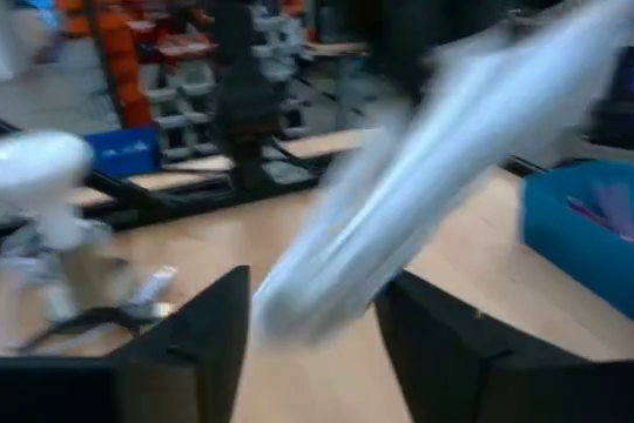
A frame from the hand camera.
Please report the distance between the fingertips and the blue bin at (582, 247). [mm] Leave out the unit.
364

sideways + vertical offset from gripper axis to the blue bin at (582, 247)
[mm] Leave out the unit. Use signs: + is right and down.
(275, 96)

